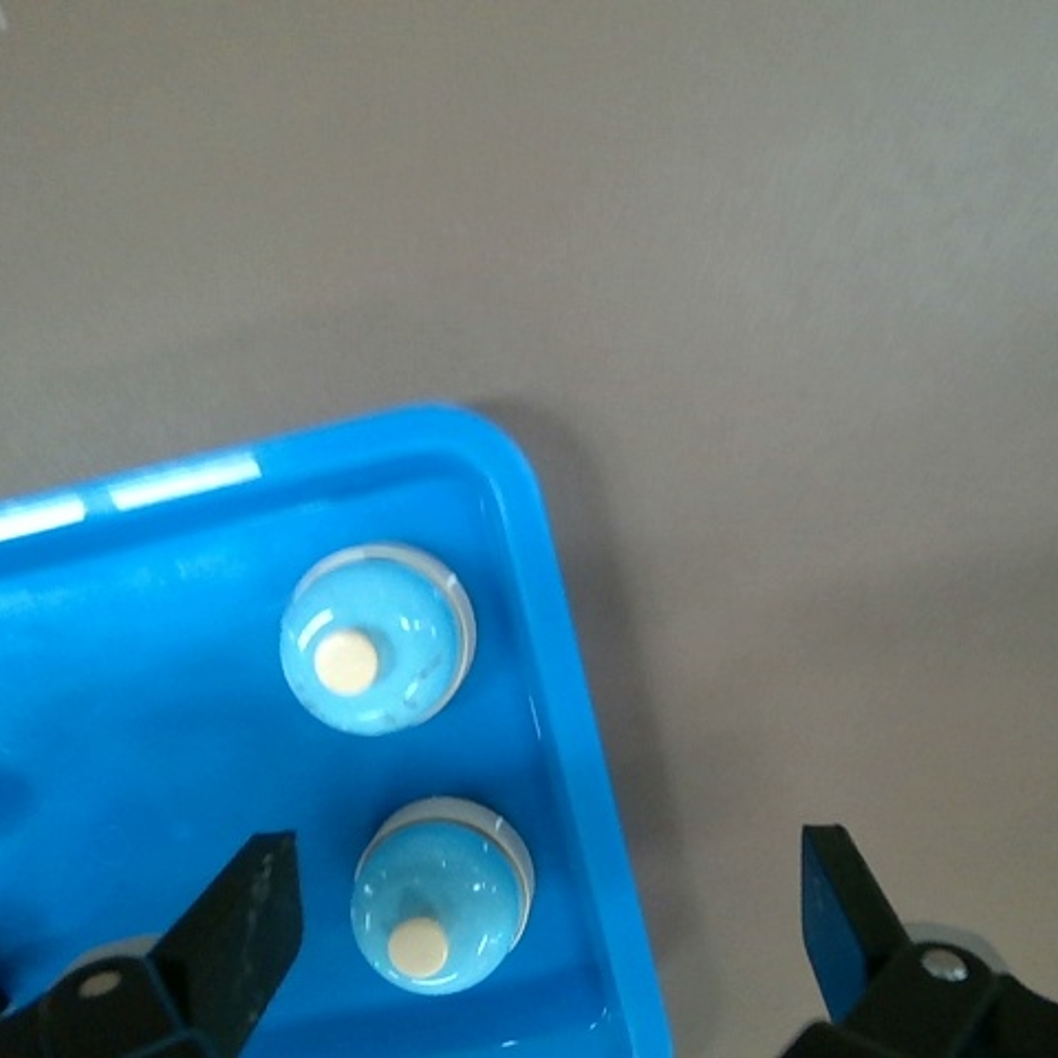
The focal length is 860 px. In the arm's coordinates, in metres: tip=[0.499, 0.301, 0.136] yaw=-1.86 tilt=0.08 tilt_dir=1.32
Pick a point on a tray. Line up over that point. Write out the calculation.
Tray: at (89, 673)
Going straight down, the gripper lands at: (603, 656)
Gap right in the image ≈ -0.187 m
Gap up in the image ≈ -0.006 m
Image right, in the arm's axes = (cos(yaw), sin(yaw)) = (cos(-1.86), sin(-1.86)) = (-0.285, -0.958)
Image up, in the arm's axes = (-sin(yaw), cos(yaw)) = (0.958, -0.285)
Move = gap right × image right + gap up × image up = -0.187 × (-0.285, -0.958) + (-0.006) × (0.958, -0.285) = (0.048, 0.181) m
Target = tip + move = (0.499, 0.301) + (0.048, 0.181) = (0.547, 0.482) m
Length of the move = √(0.048² + 0.181²) = 0.187 m
Lined up before moving (within 0.02 m)? 0.187 ≥ 0.02, so no
